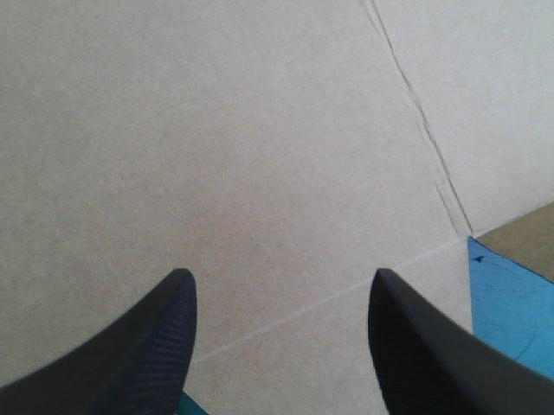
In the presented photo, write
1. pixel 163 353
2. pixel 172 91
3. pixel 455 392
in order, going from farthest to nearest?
pixel 172 91, pixel 163 353, pixel 455 392

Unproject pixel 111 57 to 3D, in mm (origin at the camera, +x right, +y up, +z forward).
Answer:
(-85, 67, 221)

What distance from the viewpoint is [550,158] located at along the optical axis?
0.763 feet

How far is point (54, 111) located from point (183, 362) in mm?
168

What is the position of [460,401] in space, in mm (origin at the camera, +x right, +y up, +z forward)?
(28, -33, 66)

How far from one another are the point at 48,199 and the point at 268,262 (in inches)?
4.75

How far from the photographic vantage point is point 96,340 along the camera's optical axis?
0.271ft

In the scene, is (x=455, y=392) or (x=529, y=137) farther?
(x=529, y=137)

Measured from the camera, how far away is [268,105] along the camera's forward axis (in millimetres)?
225

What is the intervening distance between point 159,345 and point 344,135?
0.533 feet

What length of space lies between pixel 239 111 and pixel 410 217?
10.9 centimetres

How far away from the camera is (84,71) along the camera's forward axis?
22.1cm

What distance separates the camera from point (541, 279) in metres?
0.24

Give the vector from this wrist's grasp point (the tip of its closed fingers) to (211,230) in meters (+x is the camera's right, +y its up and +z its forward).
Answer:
(-0.036, 0.009, 0.108)

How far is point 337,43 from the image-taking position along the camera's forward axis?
0.22m

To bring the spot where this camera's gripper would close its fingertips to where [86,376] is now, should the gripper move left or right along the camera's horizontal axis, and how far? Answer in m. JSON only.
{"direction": "left", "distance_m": 0.032}

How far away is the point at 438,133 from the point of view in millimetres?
229

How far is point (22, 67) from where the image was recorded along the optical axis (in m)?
0.22

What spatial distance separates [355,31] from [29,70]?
168 millimetres

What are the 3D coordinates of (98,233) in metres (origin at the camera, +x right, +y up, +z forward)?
(-0.094, -0.025, 0.228)

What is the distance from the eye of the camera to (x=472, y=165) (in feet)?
0.76

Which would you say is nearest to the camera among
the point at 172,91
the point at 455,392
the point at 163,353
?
the point at 455,392

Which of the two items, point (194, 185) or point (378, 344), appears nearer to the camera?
point (378, 344)

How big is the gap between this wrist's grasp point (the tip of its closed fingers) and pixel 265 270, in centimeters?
11.2

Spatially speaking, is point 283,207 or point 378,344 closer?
point 378,344

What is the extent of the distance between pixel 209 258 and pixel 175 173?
4.9 cm

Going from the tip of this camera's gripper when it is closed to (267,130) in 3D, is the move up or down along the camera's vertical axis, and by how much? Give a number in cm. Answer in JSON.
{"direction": "up", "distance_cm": 6.3}
